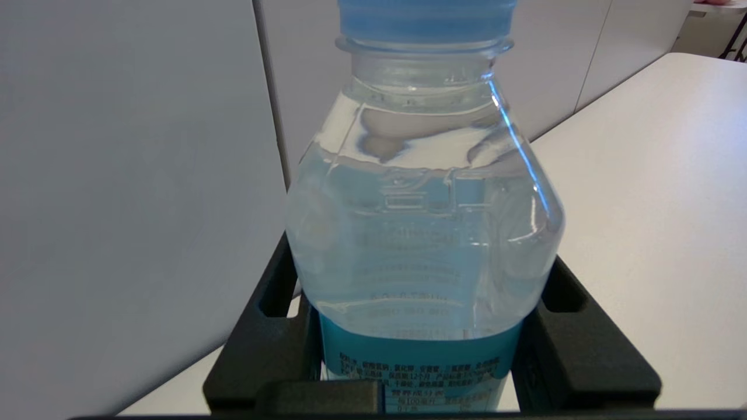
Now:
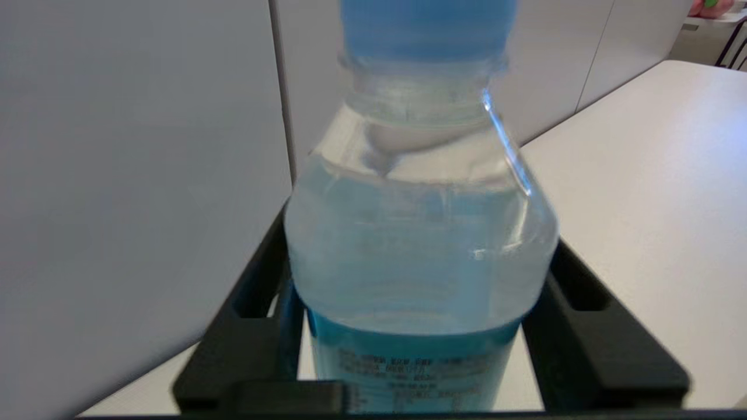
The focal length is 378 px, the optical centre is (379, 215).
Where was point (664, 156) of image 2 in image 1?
[664, 155]
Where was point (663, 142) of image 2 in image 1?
[663, 140]
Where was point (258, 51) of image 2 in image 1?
[251, 77]
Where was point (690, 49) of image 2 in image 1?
[696, 37]
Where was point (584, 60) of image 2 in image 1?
[583, 59]
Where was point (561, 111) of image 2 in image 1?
[561, 110]
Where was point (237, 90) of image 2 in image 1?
[232, 116]
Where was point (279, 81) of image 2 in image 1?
[273, 104]
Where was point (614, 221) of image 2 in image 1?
[611, 225]
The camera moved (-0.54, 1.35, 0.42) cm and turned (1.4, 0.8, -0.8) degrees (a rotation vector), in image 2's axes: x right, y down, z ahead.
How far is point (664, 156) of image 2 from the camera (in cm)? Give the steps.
In image 1: (664, 155)
Lens distortion: small
Corrected for the turn = (664, 155) rotated by (-1.4, -0.8, 0.8) degrees = (656, 169)
Parallax in y = 169 - 156 = 13 px
Pixels from centre = 169 - 215 = -46 px
Depth = (focal length · move down - pixels from centre · move ahead) / parallax = (378 · 1.35 - (-46) · 0.42) / 13 = (510.3 - (-19.32)) / 13 = 529.62 / 13 = 40.7 cm
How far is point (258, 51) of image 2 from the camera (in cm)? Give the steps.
In image 1: (251, 77)
Lens distortion: small
Corrected for the turn = (251, 77) rotated by (-1.4, -0.8, 0.8) degrees = (248, 85)
Parallax in y = 85 - 51 = 34 px
Pixels from centre = 85 - 215 = -130 px
Depth = (focal length · move down - pixels from centre · move ahead) / parallax = (378 · 1.35 - (-130) · 0.42) / 34 = (510.3 - (-54.6)) / 34 = 564.9 / 34 = 16.6 cm
